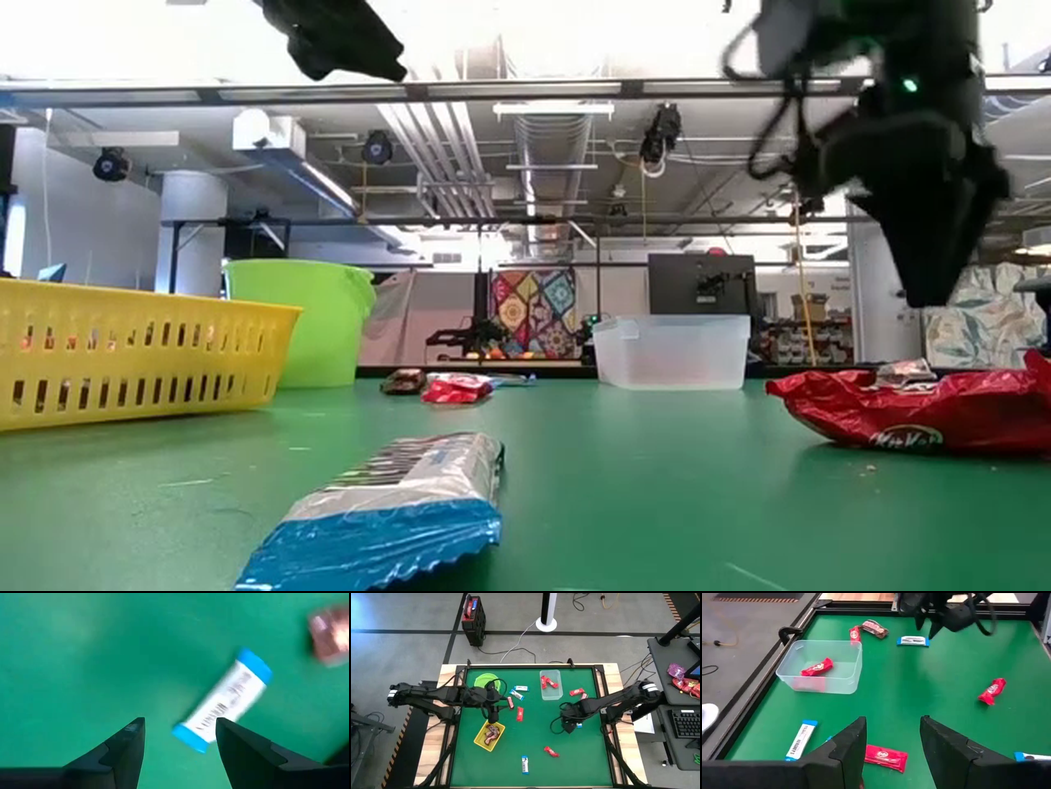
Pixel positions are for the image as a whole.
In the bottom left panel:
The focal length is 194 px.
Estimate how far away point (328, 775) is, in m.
0.043
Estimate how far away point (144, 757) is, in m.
0.190
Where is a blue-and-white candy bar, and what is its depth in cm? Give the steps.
Location: (222, 708)
Opposite edges: (188, 745), (261, 659)
Size in pixels = sqrt((261 - 188)^2 + (745 - 659)^2) = 113 px
Physical size: about 10.4 cm
Distance from the camera = focal length * physical size / size in pixels = 194 * 10.4 / 113 = 17.9 cm
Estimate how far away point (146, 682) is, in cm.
16.9
